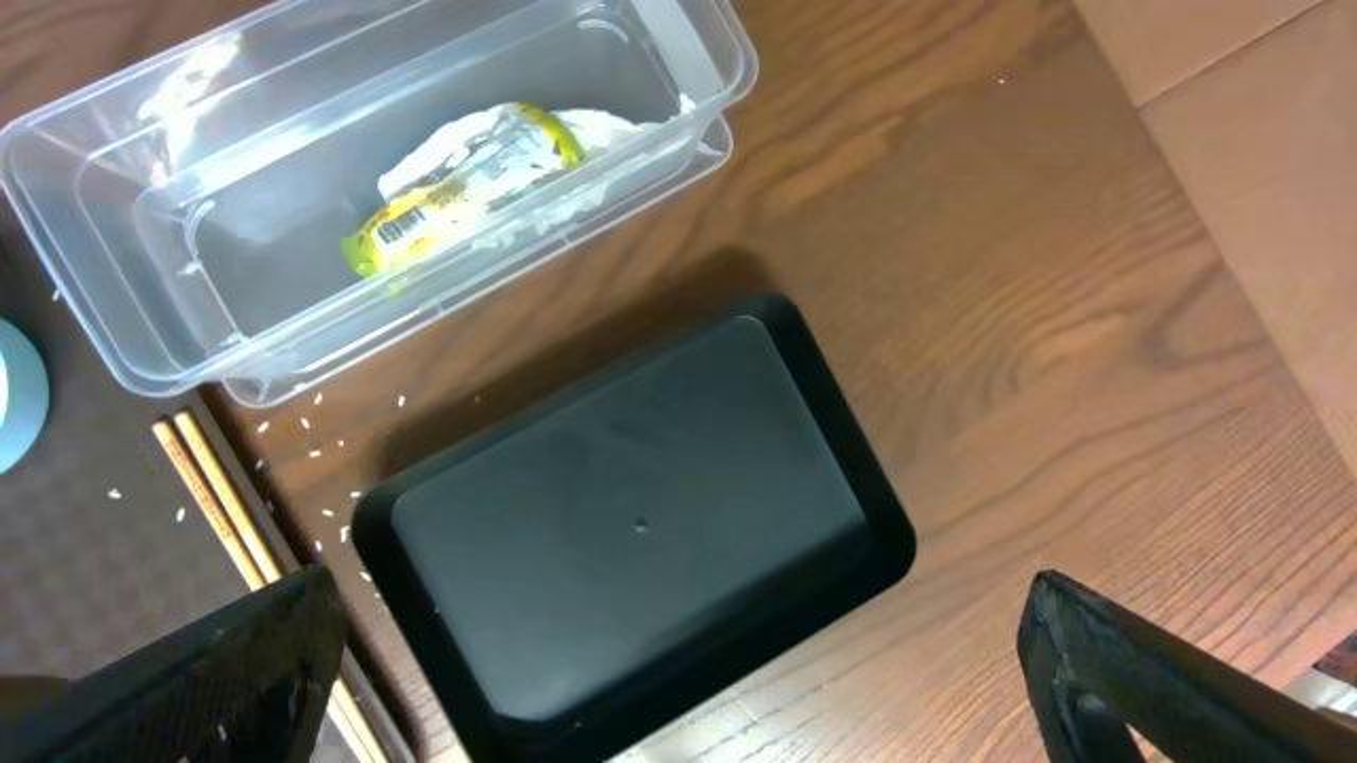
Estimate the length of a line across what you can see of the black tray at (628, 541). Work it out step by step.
Real size ≈ 28.0 cm
Opposite edges: (418, 660), (860, 429)
Size in the image = √((860 - 418)² + (660 - 429)²) = 499 px
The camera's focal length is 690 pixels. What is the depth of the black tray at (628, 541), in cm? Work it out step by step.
Depth = focal length × real size / size in the image = 690 × 28.0 / 499 = 38.7 cm
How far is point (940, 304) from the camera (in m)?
0.45
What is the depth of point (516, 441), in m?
0.40
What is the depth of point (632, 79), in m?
0.42
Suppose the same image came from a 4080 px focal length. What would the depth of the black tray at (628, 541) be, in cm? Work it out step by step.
Depth = focal length × real size / size in the image = 4080 × 28.0 / 499 = 228.9 cm
